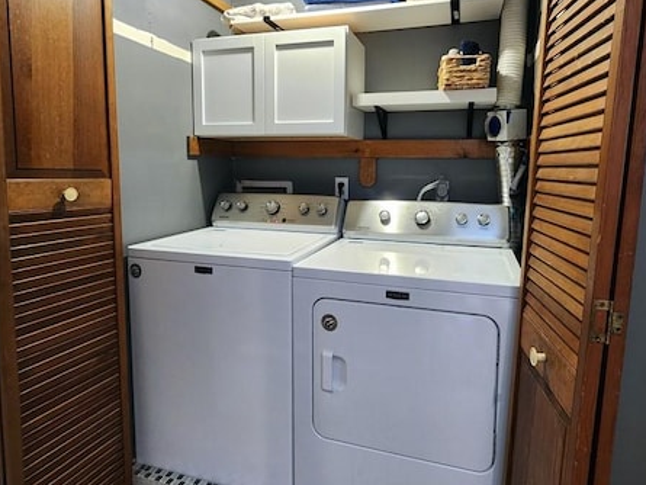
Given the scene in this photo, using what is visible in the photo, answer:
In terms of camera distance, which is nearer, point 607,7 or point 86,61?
point 607,7

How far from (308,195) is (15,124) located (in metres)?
1.26

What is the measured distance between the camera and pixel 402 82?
78.1 inches

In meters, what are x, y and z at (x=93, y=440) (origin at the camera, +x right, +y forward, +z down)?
(-0.84, 1.61, 0.72)

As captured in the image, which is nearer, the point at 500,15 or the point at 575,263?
the point at 575,263

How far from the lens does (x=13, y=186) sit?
3.95ft

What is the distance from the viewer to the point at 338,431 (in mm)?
1469

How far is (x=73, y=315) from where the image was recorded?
1.46 metres

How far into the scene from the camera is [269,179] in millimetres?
2332

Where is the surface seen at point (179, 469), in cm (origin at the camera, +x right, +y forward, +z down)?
(-59, 180, 94)

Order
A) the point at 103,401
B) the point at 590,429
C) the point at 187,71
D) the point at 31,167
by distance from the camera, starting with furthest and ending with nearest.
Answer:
the point at 187,71 > the point at 103,401 > the point at 31,167 > the point at 590,429

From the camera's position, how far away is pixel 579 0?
2.54 feet

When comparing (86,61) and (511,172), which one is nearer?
(86,61)

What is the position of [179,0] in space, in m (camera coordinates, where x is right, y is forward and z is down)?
(-0.68, 1.83, -1.16)

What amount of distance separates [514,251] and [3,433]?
6.21 feet

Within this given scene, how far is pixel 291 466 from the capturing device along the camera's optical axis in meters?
1.58

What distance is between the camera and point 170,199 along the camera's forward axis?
1.93m

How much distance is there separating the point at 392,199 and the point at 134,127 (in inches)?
48.8

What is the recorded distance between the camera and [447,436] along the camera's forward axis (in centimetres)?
133

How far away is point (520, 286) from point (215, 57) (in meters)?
1.73

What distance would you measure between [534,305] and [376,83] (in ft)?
4.83

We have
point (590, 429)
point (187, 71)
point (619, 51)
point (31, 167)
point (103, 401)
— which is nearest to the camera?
point (619, 51)

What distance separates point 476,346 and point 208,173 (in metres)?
1.64
